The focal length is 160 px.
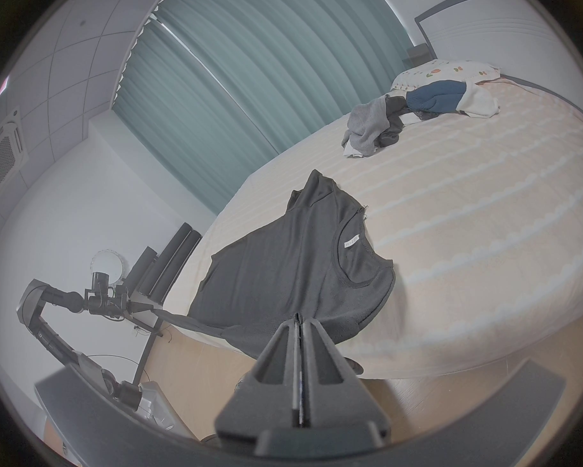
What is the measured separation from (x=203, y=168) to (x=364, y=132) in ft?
7.431

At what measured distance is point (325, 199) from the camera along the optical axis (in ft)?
1.354

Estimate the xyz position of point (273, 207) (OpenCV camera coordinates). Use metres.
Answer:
(-0.068, -0.098, 0.620)

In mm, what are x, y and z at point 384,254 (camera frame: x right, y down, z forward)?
(140, 31, 226)

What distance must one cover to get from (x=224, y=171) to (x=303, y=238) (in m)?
2.089

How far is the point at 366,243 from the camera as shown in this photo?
246 millimetres

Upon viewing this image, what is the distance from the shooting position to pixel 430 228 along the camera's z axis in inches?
7.81

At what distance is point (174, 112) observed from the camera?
4.748 ft

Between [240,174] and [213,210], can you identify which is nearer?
[240,174]

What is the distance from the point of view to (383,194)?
1.007 ft

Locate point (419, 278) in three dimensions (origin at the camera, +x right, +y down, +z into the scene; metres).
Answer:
(0.160, 0.056, 0.171)

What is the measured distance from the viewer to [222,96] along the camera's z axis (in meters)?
1.345

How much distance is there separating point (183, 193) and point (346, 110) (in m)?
2.461

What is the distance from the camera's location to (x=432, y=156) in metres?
0.272

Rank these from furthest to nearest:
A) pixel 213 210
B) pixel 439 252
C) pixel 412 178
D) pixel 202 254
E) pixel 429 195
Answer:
1. pixel 213 210
2. pixel 202 254
3. pixel 412 178
4. pixel 429 195
5. pixel 439 252

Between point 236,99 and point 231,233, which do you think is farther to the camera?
point 236,99

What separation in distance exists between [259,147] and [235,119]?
1.333ft

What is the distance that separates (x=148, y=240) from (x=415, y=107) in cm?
274.3

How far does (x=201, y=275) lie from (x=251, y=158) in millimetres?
1598

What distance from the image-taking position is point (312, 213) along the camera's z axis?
0.407 meters

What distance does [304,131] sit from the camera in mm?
1510

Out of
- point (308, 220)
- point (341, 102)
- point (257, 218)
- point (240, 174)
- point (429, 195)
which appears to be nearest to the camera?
point (429, 195)

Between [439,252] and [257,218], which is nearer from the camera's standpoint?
[439,252]
